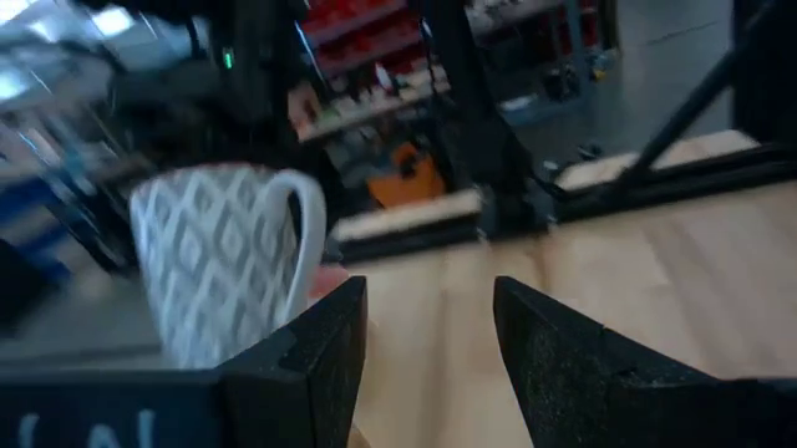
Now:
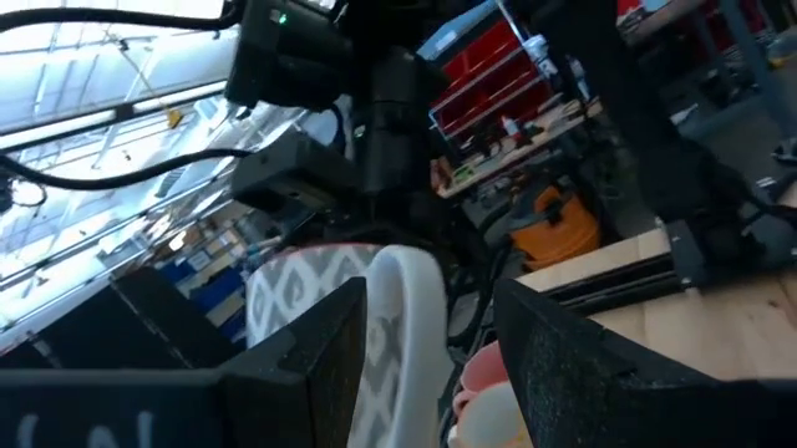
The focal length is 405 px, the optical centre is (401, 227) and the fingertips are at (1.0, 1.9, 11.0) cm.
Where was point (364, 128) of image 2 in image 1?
[231, 49]
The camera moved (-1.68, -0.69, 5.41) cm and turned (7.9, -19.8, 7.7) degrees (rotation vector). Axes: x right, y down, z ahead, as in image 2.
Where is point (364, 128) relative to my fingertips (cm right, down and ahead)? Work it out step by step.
In image 1: (231, 49)
Lens distortion: too large to triangulate
Depth by eye ≈ 24.8 cm
Right of the camera = (x − centre x) × depth ÷ focal length = (364 − 401) × 24.8 ÷ 405 = -2.3 cm
Down from the camera = (y − centre y) × depth ÷ focal length = (128 − 227) × 24.8 ÷ 405 = -6.1 cm
Offset = (right, down, depth) − fingertips = (-2.3, -6.1, 24.8) − (1.0, 1.9, 11.0) = (-3.3, -8.0, 13.8) cm
Would closing now pinch that exact spot? no
